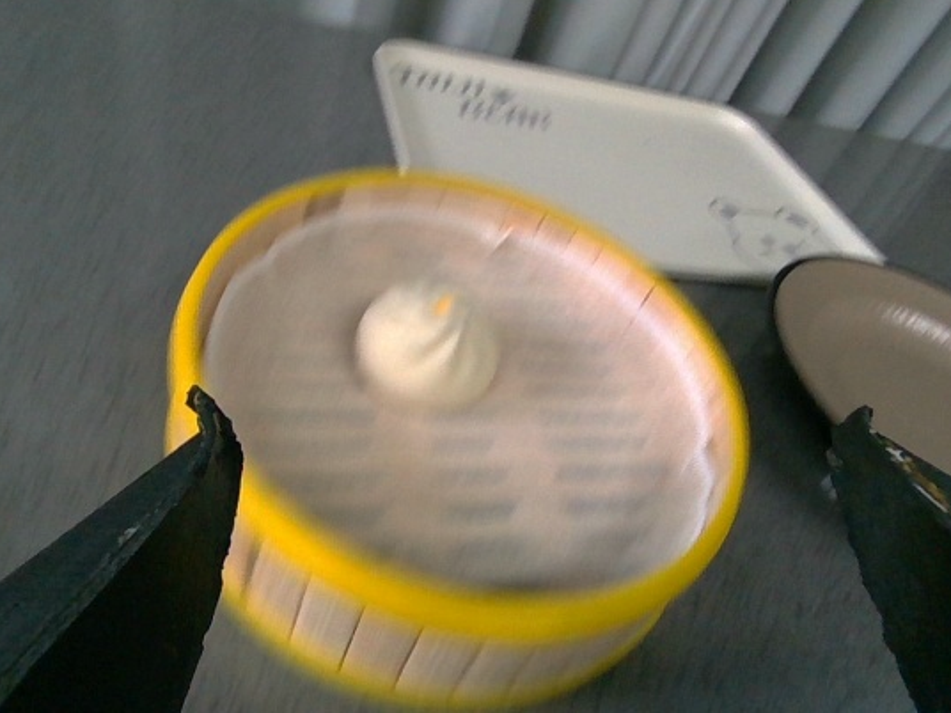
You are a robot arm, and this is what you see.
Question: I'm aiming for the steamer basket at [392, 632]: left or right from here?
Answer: left

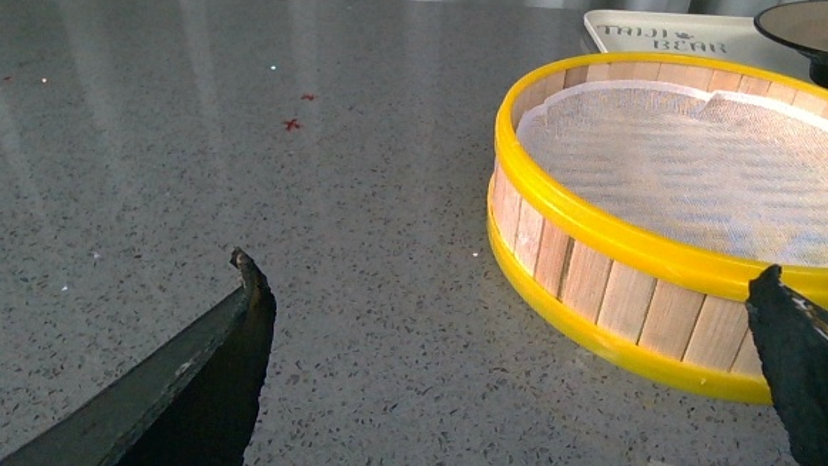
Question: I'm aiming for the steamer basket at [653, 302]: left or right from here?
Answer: right

